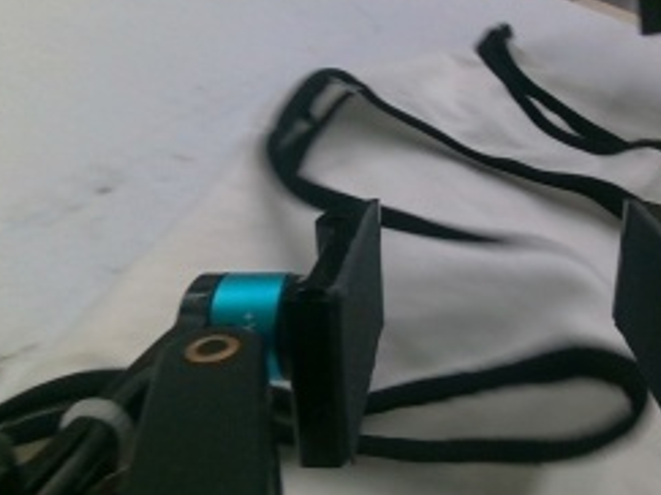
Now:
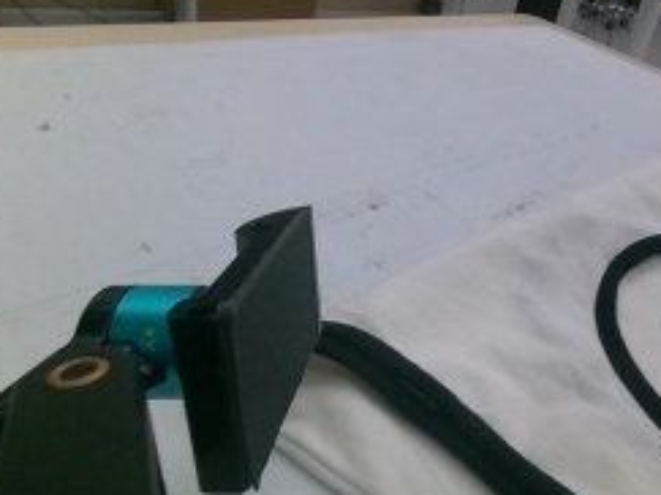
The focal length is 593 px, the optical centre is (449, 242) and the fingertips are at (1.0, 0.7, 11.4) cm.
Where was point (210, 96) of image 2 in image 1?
out of view
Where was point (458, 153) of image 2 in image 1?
[214, 92]
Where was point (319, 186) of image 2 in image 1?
[21, 177]
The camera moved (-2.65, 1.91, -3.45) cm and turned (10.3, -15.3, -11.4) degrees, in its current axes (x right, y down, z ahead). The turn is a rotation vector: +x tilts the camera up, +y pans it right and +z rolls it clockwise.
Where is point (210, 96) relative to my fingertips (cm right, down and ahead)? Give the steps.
Same point in image 1: out of view, so can't triangulate
Estimated depth ≈ 32.2 cm
Right of the camera = (x - centre x) * depth / focal length = (210 - 449) * 32.2 / 593 = -13.0 cm
Down from the camera = (y - centre y) * depth / focal length = (96 - 242) * 32.2 / 593 = -7.9 cm
From the fingertips = (right, down, depth) - fingertips = (-13.0, -7.9, 32.2) - (1.0, 0.7, 11.4) = (-14.0, -8.6, 20.8) cm
If I closed now, would that point be between the fingertips? no
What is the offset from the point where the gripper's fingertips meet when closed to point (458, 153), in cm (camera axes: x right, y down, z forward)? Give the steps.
Same point in image 1: (214, 92)
Lens distortion: small
Without the rotation = (214, 92) rotated by (-10.3, 15.3, 11.4) degrees = (408, 183)
Shift in x = 408 - 458 = -50 px
Pixels from centre = 408 - 449 = -41 px
Depth = (focal length * move right - pixels from centre * move ahead) / shift = (593 * (-2.65) - (-41) * (-3.45)) / (-50) = (-1571.45 - 141.45) / (-50) = -1712.9 / (-50) = 34.3 cm
Right of the camera = (x - centre x) * depth / focal length = (458 - 449) * 34.3 / 593 = 0.5 cm
Down from the camera = (y - centre y) * depth / focal length = (153 - 242) * 34.3 / 593 = -5.1 cm
From the fingertips = (right, down, depth) - fingertips = (0.5, -5.1, 34.3) - (1.0, 0.7, 11.4) = (-0.5, -5.8, 22.9) cm
If I closed now, would that point be between the fingertips? no
